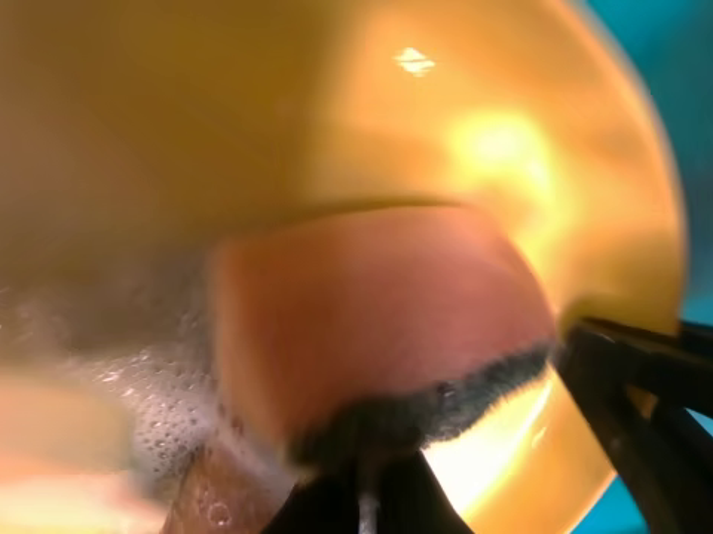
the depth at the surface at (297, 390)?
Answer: 79 mm from the camera.
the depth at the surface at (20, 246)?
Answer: 70 mm from the camera.
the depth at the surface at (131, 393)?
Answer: 86 mm from the camera.
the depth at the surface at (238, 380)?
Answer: 83 mm from the camera.
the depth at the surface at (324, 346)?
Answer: 79 mm from the camera.
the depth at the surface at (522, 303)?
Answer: 93 mm from the camera.
